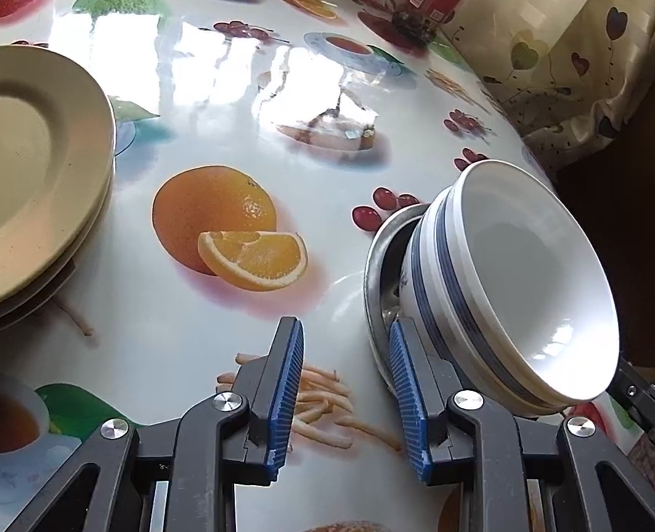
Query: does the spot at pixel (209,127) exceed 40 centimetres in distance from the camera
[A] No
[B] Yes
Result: [A] No
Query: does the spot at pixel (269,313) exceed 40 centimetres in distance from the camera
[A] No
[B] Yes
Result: [A] No
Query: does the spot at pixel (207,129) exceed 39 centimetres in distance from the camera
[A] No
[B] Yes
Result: [A] No
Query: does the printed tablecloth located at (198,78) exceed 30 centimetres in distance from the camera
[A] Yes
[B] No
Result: [B] No
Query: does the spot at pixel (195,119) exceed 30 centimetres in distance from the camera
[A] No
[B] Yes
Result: [A] No
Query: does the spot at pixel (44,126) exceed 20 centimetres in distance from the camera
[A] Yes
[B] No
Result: [B] No
